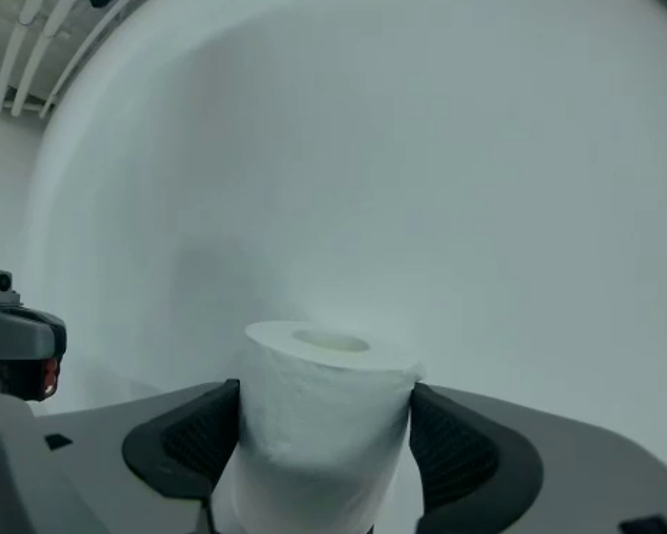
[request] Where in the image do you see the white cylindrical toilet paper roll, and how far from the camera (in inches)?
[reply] [323, 434], 2.3 inches
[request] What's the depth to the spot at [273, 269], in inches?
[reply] 6.2 inches.
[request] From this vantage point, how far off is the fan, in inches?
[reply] I can't tell, because I don't see any fan.
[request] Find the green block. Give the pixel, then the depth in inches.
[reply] I can't tell, because I don't see any green block.
